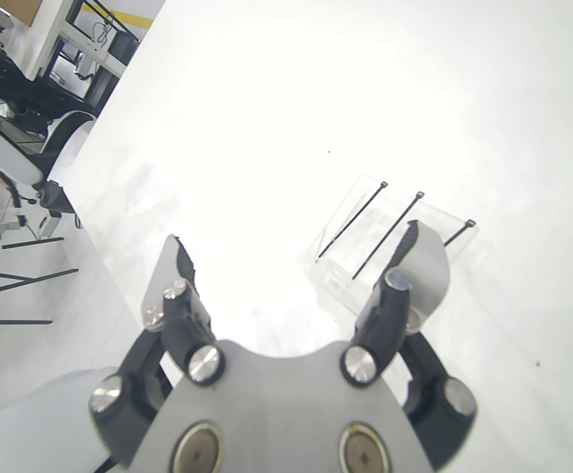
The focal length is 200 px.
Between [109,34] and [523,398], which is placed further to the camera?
[109,34]

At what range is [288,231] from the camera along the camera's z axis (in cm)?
23.9

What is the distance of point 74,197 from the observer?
477 millimetres

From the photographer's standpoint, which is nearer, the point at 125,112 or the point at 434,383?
the point at 434,383

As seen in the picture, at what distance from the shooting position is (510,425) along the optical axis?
0.463ft

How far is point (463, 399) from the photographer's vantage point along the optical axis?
6.5 cm

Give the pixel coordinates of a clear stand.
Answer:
[332, 268]

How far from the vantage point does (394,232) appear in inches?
7.58

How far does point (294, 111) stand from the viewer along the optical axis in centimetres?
26.4

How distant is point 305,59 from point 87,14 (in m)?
3.194

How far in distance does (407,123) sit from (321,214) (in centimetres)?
12.8

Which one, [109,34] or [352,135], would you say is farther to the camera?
[109,34]

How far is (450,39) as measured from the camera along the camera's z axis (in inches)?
7.83

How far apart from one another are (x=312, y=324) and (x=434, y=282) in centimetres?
15.9

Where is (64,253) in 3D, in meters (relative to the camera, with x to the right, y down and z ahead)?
(-2.274, 0.305, 1.916)

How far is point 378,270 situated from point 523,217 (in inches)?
4.61

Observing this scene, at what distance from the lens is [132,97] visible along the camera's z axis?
0.427 m

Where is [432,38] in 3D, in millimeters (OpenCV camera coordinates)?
(136, -189, 206)
